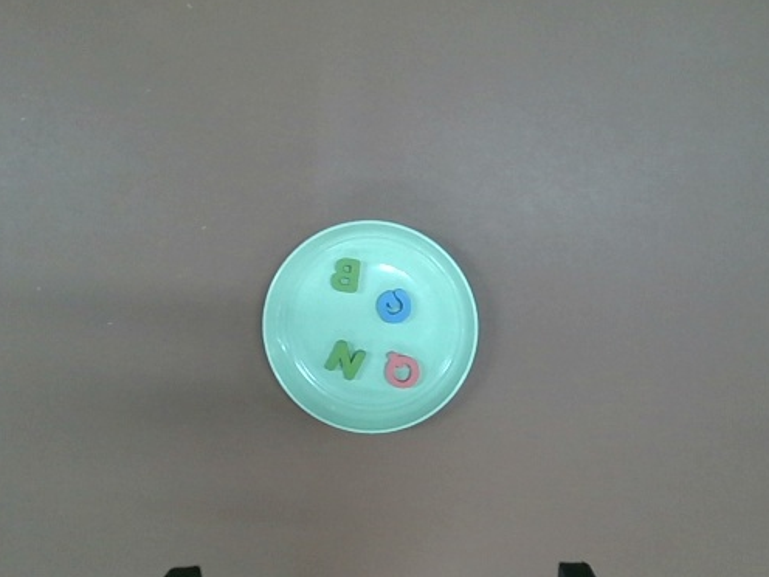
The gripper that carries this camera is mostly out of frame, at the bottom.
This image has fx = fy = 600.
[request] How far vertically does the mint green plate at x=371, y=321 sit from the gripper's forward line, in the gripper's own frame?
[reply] 4.4 cm up
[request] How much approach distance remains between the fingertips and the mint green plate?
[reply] 41.8 cm
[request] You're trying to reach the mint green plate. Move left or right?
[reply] left
